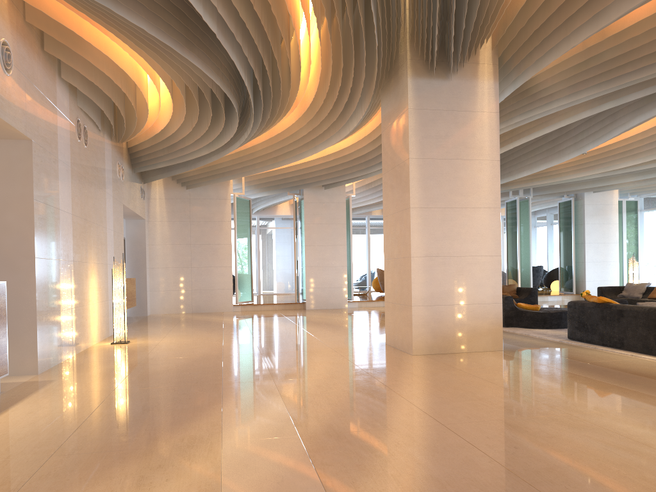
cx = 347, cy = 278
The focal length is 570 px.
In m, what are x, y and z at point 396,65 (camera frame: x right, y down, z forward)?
(0.65, -2.86, 7.63)

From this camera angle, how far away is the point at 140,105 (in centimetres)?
1106

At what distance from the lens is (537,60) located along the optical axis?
7.03 meters

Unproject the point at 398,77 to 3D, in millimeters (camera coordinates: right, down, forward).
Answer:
(677, -2664, 7530)

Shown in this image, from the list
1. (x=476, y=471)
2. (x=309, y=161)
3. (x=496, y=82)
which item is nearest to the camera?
(x=476, y=471)

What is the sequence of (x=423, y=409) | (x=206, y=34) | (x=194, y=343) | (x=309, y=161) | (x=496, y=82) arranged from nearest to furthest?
(x=423, y=409) → (x=206, y=34) → (x=496, y=82) → (x=194, y=343) → (x=309, y=161)

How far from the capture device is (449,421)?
13.2 feet

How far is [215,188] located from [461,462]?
47.0ft

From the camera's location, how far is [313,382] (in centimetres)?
558

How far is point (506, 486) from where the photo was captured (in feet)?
9.19

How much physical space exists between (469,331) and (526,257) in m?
12.1

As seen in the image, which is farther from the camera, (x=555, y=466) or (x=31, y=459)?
(x=31, y=459)

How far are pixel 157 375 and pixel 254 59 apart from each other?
4016 millimetres

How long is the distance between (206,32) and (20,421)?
4.57 meters

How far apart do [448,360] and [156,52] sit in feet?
16.8

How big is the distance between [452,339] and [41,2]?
6.06m

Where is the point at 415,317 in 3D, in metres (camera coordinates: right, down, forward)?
(0.86, 0.49, 7.22)

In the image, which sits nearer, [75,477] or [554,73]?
[75,477]

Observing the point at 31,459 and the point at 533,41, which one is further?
the point at 533,41

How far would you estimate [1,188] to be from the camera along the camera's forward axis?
6221mm

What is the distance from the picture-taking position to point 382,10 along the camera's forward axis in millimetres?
7491

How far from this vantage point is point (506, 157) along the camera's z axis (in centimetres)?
1463

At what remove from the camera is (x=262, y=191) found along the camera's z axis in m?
17.4
